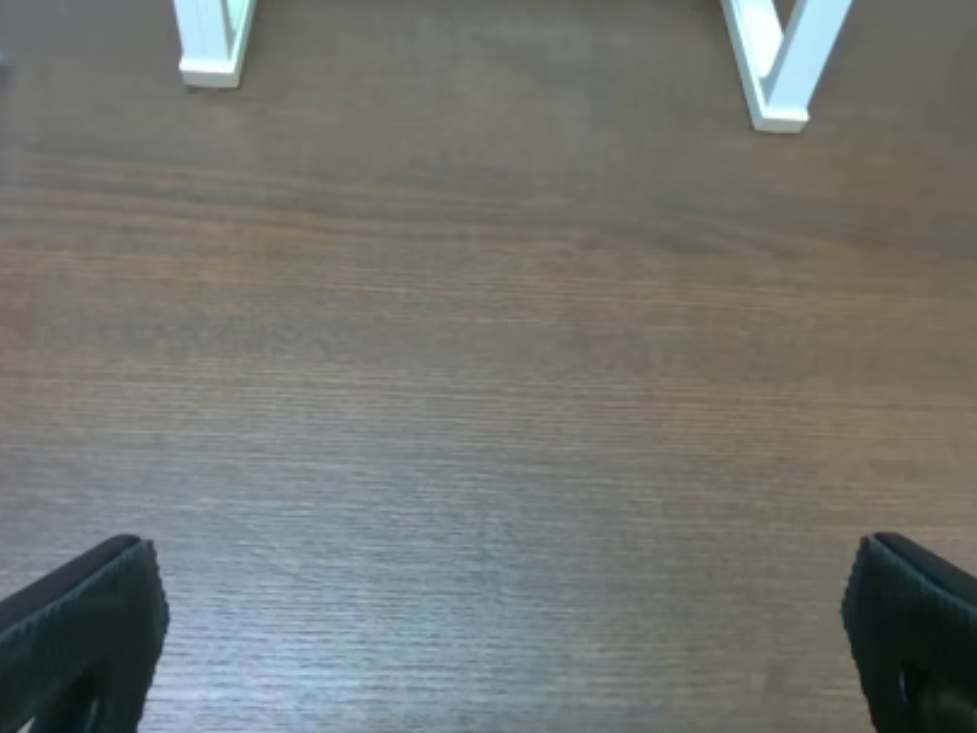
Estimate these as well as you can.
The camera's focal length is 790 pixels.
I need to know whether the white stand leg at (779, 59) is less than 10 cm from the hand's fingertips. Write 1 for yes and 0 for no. 0
